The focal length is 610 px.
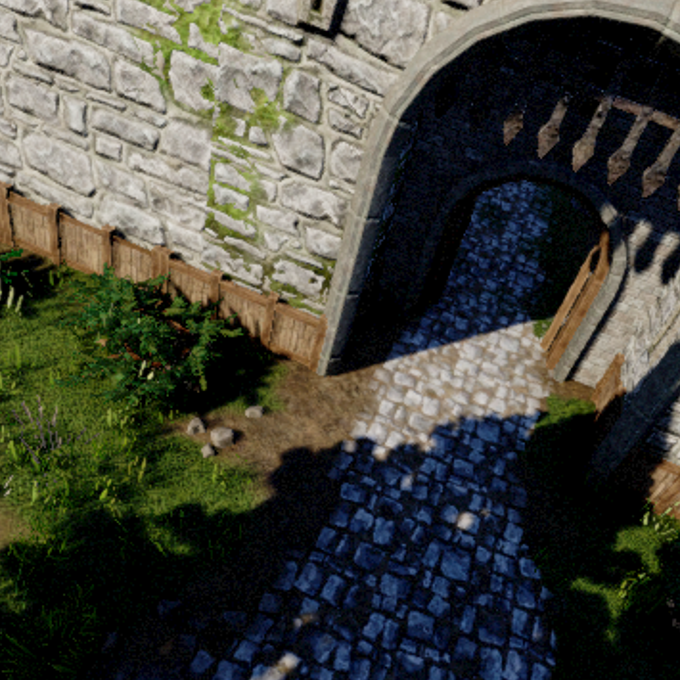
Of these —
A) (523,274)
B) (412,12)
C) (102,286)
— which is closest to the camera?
(412,12)

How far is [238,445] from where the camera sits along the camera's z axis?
9.17 meters

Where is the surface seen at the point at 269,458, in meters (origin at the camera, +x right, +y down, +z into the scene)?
(-0.99, 1.74, 9.09)

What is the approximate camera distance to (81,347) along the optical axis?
1005 centimetres

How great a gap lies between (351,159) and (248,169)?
1.65m

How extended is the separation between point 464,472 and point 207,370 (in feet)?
14.6

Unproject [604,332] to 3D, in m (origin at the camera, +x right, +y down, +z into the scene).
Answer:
(5.08, -0.14, 11.25)

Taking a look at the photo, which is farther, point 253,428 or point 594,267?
point 594,267

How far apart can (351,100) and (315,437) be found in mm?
4908

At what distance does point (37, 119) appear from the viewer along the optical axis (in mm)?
10154

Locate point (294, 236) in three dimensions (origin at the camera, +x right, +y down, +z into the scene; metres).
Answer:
(-0.66, -1.59, 9.57)

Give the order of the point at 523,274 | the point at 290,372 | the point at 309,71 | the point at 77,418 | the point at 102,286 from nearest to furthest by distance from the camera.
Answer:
1. the point at 309,71
2. the point at 77,418
3. the point at 102,286
4. the point at 290,372
5. the point at 523,274

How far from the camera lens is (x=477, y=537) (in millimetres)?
8710

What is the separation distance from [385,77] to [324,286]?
335cm

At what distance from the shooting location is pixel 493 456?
9.99 metres

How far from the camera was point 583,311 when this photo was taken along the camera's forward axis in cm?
1123

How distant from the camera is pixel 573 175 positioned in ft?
31.9

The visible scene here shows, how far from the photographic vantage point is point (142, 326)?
9.00 metres

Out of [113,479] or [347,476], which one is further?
[347,476]

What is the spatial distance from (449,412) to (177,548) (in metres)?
4.99

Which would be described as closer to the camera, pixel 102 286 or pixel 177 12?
pixel 177 12

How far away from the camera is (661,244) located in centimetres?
998

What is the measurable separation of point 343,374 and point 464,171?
13.6 ft
